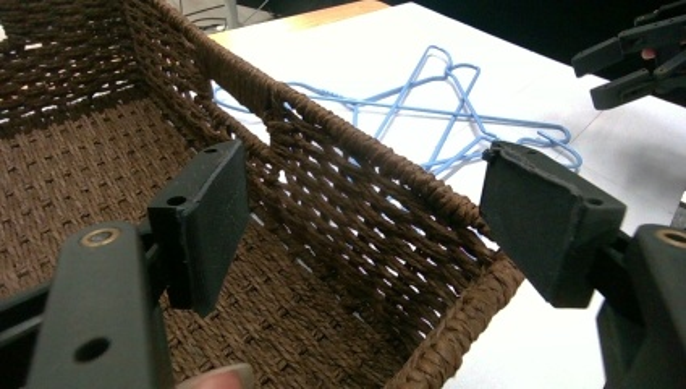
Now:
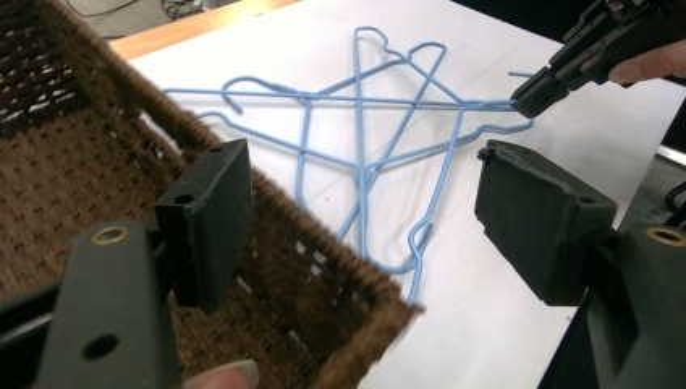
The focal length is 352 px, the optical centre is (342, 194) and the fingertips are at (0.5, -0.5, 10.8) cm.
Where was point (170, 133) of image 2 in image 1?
[256, 108]
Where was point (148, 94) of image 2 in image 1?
[242, 68]
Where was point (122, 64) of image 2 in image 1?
[214, 43]
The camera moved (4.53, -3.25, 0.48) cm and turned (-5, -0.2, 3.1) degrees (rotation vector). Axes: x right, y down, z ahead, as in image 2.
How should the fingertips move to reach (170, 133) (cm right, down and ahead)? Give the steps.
Match in image 1: (256, 108)
Lens distortion: small
Without the rotation = (256, 108) rotated by (5, 0.2, -3.1) degrees = (250, 80)
Parallax in x = 250 - 170 = 80 px
Pixels from centre = 250 - 342 = -92 px
Depth = (focal length × move right - pixels from centre × move ahead) / parallax = (352 × 4.53 - (-92) × 0.48) / 80 = (1594.56 - (-44.16)) / 80 = 1638.72 / 80 = 20.5 cm
Right of the camera = (x - centre x) × depth / focal length = (170 - 342) × 20.5 / 352 = -10.0 cm
Down from the camera = (y - centre y) × depth / focal length = (133 - 194) × 20.5 / 352 = -3.6 cm
Offset = (right, down, depth) - fingertips = (-10.0, -3.6, 20.5) - (0.5, -0.5, 10.8) = (-10.5, -3.1, 9.7) cm
Would closing now pinch that exact spot? no
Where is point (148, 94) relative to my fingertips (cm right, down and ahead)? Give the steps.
Match in image 1: (242, 68)
Lens distortion: small
Without the rotation = (242, 68) rotated by (5, 0.2, -3.1) degrees = (232, 38)
Parallax in x = 232 - 148 = 84 px
Pixels from centre = 232 - 342 = -110 px
Depth = (focal length × move right - pixels from centre × move ahead) / parallax = (352 × 4.53 - (-110) × 0.48) / 84 = (1594.56 - (-52.8)) / 84 = 1647.36 / 84 = 19.6 cm
Right of the camera ≈ -11.0 cm
Down from the camera ≈ -5.6 cm
Offset = (right, down, depth) - fingertips = (-11.0, -5.6, 19.6) - (0.5, -0.5, 10.8) = (-11.5, -5.1, 8.8) cm
Would closing now pinch that exact spot? no
